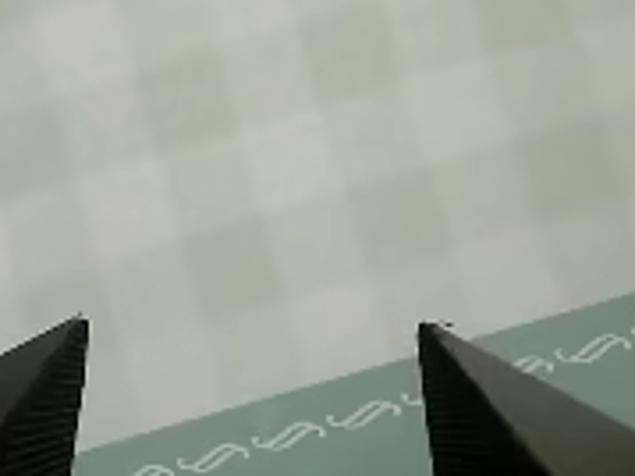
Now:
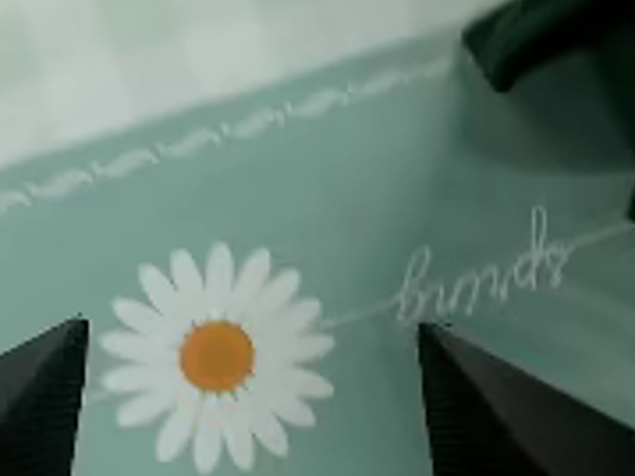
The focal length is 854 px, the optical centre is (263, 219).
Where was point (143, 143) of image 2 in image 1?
[236, 427]
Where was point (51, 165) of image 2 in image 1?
[129, 447]
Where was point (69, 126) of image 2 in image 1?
[151, 401]
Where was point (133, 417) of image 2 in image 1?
out of view
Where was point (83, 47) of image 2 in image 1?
[172, 309]
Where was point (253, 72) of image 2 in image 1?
[368, 347]
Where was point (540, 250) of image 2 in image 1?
out of view
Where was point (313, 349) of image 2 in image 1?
out of view
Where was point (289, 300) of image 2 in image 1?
out of view
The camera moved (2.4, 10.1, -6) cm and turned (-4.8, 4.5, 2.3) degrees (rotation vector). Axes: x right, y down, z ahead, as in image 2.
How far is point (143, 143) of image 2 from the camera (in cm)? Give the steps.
Same point in image 1: (236, 427)
Lens distortion: small
Without the rotation = (236, 427) rotated by (4.8, -4.5, -2.3) degrees = (176, 356)
Parallax in y = 356 - 143 = 213 px
Pixels from centre = 356 - 219 = 137 px
Depth = (focal length * move down - pixels from centre * move ahead) / parallax = (854 * 10.1 - 137 * (-6)) / 213 = (8625.4 - (-822)) / 213 = 9447.4 / 213 = 44.4 cm
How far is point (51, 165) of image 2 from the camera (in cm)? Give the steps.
Same point in image 1: (129, 447)
Lens distortion: small
Without the rotation = (129, 447) rotated by (4.8, -4.5, -2.3) degrees = (70, 381)
Parallax in y = 381 - 165 = 216 px
Pixels from centre = 381 - 219 = 162 px
Depth = (focal length * move down - pixels from centre * move ahead) / parallax = (854 * 10.1 - 162 * (-6)) / 216 = (8625.4 - (-972)) / 216 = 9597.4 / 216 = 44.4 cm
